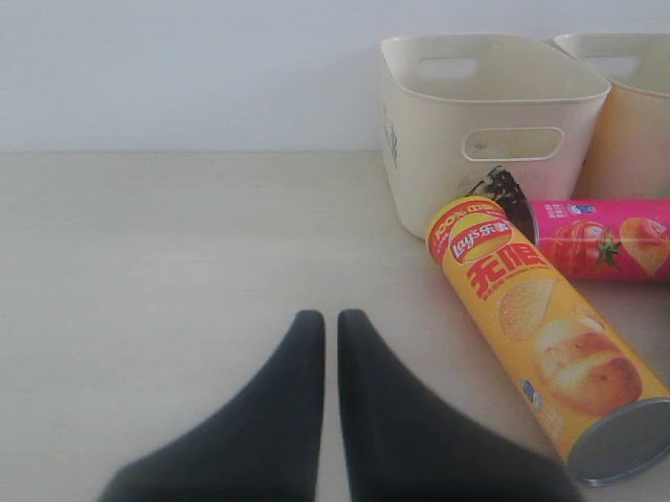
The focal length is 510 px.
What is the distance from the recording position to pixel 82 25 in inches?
24.05

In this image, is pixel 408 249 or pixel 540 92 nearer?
pixel 408 249

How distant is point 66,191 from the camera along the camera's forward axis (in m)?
0.607

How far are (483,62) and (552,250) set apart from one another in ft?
1.033

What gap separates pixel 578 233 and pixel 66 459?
383mm

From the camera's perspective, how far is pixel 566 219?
40.7 cm

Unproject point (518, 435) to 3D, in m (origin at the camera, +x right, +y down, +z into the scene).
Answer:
(0.116, 0.130, 0.324)

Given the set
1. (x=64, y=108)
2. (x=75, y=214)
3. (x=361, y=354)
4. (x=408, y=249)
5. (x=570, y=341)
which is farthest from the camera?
(x=64, y=108)

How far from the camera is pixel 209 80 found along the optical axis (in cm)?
64.8

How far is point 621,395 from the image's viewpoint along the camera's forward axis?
26.1 centimetres

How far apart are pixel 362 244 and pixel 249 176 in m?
0.204

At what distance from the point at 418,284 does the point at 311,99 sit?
0.318 m

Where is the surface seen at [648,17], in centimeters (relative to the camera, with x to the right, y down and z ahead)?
(36.3, -24.3, 59.9)

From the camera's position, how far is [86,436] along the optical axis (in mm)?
327

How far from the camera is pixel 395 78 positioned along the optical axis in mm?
460

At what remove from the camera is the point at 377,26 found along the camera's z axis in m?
0.609

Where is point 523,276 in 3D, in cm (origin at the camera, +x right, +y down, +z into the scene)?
(12.6, 3.2, 34.2)

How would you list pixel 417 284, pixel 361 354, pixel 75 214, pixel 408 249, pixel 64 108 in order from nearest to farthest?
pixel 361 354 < pixel 417 284 < pixel 408 249 < pixel 75 214 < pixel 64 108

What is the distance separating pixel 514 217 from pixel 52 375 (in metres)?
0.382

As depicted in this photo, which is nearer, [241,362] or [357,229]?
[241,362]

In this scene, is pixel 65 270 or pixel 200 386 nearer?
pixel 200 386

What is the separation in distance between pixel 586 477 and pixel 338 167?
17.77 inches

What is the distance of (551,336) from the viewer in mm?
304
